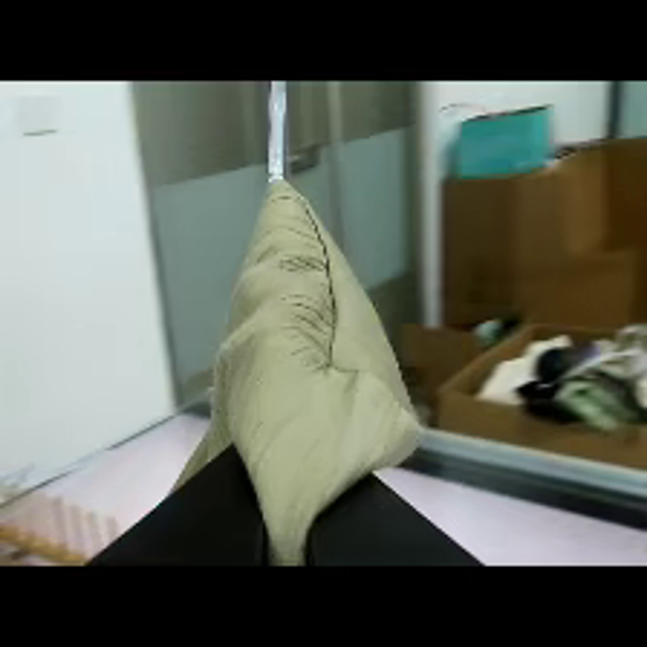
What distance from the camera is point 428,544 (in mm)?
150
